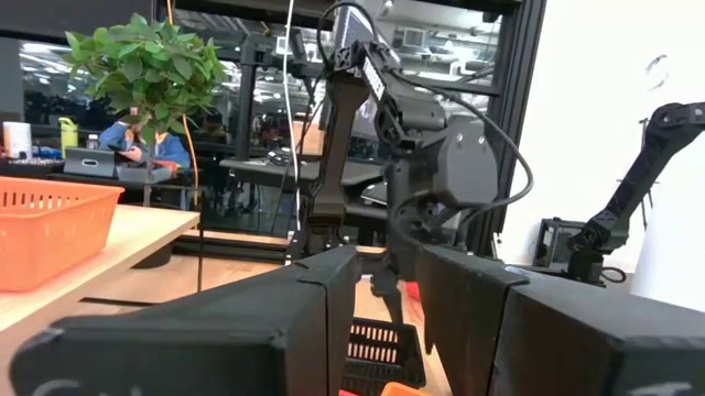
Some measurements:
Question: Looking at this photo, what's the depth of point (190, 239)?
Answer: 693mm

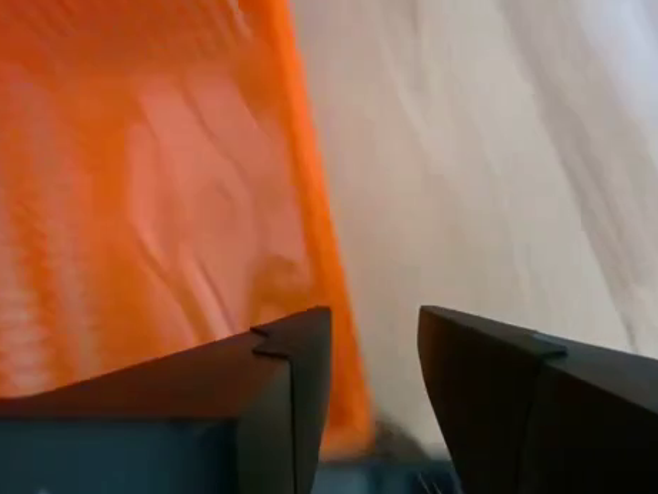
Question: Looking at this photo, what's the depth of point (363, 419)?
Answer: 184mm

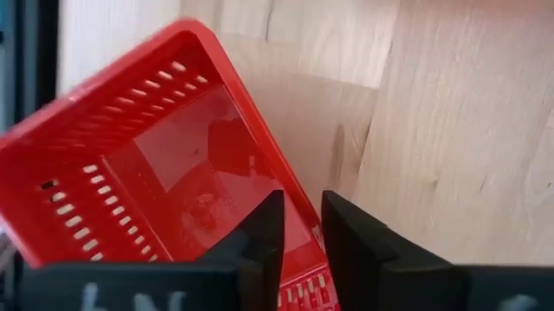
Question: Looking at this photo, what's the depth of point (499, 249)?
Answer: 170mm

